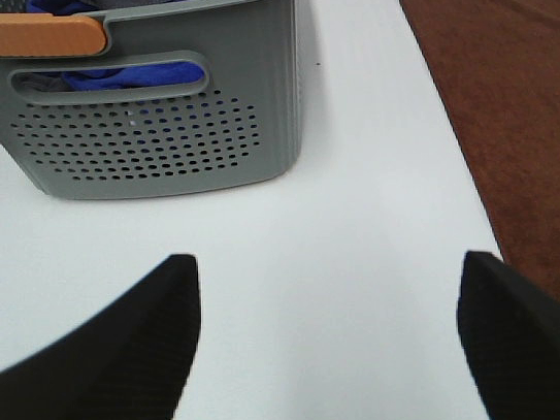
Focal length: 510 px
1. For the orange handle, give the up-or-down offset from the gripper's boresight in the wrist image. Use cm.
Go 3.2 cm up.
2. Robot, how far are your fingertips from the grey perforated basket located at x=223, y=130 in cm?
28.6 cm from the fingertips.
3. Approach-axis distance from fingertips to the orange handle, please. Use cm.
That'd be 19.9 cm.
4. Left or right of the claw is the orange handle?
Left, judging by the image.
